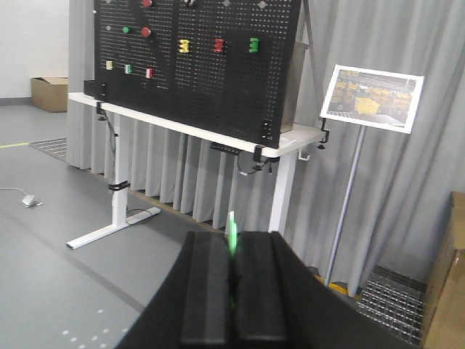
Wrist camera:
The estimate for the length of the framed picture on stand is 29.3 centimetres.
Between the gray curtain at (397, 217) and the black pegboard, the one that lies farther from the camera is the gray curtain.
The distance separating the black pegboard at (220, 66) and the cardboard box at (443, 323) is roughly 113.2 centimetres.
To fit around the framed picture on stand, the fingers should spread 20.1 centimetres.
